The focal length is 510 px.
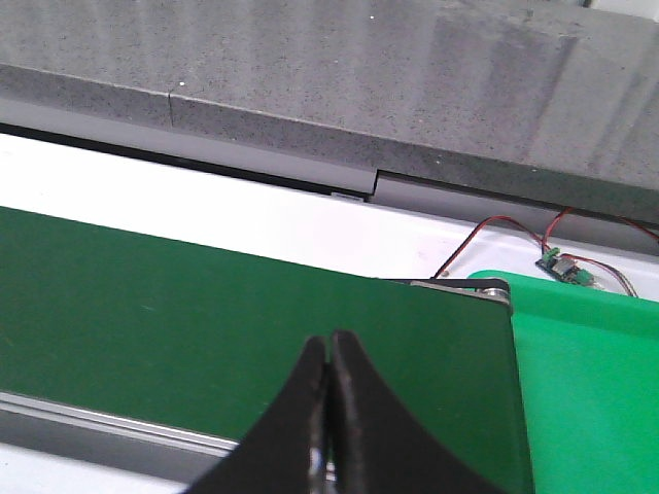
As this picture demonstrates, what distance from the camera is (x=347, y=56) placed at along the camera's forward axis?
0.660 m

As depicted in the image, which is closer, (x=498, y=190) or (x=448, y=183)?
(x=498, y=190)

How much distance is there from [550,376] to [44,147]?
22.84 inches

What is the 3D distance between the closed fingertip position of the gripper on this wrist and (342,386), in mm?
30

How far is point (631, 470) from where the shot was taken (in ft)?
1.200

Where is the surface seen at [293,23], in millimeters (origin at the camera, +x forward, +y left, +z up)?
(728, 46, 303)

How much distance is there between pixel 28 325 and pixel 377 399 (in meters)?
0.317

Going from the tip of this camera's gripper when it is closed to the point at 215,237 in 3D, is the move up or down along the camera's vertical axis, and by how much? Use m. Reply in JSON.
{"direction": "up", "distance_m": 0.030}

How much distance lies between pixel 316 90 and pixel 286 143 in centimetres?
8.4

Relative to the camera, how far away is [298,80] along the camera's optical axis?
58.7cm

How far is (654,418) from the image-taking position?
0.402 m

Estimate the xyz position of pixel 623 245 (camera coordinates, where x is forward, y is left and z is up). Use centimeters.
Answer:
(56.6, -32.9, -1.2)

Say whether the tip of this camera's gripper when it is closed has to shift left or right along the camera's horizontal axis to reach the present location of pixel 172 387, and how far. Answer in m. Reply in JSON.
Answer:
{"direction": "left", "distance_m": 0.096}

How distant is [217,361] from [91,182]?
1.075 ft

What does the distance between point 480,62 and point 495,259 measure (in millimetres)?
310

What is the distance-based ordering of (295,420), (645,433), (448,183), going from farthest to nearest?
(448,183), (645,433), (295,420)

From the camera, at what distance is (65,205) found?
0.525 meters

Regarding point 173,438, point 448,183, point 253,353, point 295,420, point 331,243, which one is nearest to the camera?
point 295,420

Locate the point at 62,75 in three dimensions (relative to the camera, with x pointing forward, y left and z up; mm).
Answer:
(532, 275, 166)

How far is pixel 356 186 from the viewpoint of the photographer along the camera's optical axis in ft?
1.900

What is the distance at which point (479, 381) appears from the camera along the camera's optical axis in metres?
0.335

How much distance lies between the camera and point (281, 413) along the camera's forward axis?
0.079 m

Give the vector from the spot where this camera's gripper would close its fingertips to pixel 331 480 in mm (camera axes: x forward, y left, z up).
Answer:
(95, 1, -69)

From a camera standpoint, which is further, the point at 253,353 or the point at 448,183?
the point at 448,183

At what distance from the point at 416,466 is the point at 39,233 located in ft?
1.313

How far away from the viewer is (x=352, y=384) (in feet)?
0.287

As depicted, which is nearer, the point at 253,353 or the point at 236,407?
the point at 236,407
